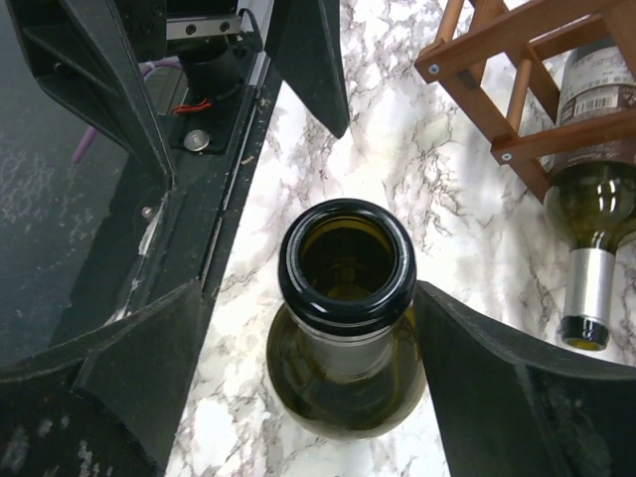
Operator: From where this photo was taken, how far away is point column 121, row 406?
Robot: Approximately 92 mm.
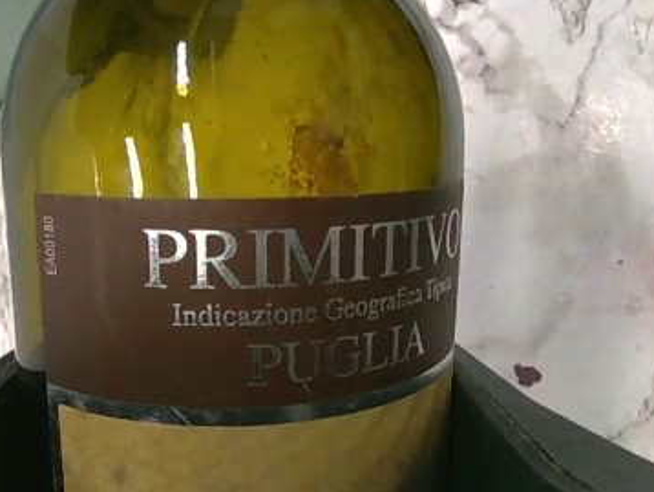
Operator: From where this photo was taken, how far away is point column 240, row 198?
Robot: Approximately 86 mm.
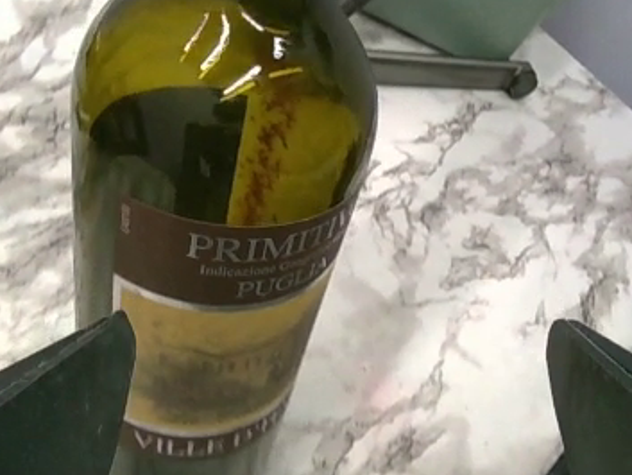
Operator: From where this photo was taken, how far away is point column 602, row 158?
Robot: Approximately 568 mm.
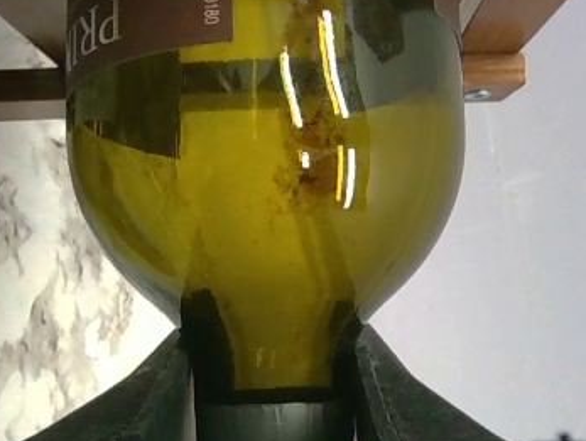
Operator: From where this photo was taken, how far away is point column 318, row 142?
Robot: Approximately 104 mm.
